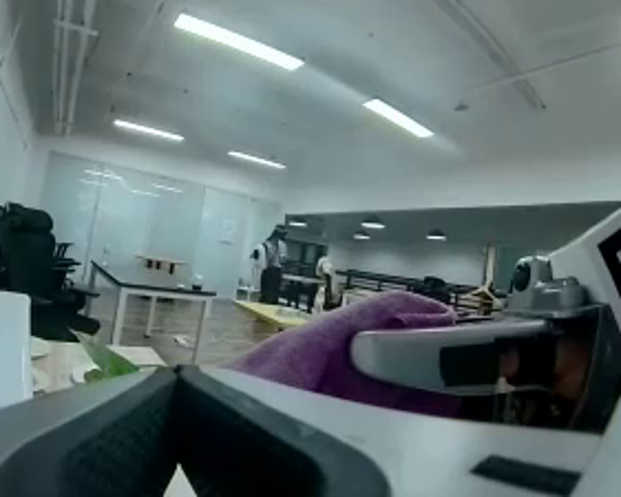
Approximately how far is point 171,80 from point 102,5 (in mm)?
1784

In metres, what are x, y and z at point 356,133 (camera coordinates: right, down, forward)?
(0.863, -1.928, 5.806)

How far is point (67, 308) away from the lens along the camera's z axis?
1.933 metres

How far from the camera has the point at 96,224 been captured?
4422 millimetres

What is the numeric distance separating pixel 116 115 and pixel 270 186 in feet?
9.896

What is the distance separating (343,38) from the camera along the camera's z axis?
345.4cm

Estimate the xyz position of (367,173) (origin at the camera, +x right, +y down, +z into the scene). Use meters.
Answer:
(0.996, -1.237, 5.839)

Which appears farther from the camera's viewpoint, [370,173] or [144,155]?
[370,173]

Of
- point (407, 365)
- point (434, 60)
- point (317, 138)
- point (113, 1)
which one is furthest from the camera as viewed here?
point (317, 138)

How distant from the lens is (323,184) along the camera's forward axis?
5.978 meters

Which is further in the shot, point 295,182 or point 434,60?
point 295,182

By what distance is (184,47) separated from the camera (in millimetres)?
3563

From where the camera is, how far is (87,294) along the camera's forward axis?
2.003 metres

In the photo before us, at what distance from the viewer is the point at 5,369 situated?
0.146 metres

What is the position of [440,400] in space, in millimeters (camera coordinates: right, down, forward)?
(77, 84, 194)

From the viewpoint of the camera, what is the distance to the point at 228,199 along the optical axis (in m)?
5.612

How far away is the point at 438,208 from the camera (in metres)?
5.159

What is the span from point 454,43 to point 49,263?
171.26 inches

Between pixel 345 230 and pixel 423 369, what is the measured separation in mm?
5884

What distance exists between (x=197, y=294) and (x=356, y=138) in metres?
4.387

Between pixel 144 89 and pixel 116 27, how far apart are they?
5.396 ft

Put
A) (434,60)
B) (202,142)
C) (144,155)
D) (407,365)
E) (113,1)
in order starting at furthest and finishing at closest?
(202,142)
(144,155)
(434,60)
(113,1)
(407,365)

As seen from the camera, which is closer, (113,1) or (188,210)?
(113,1)
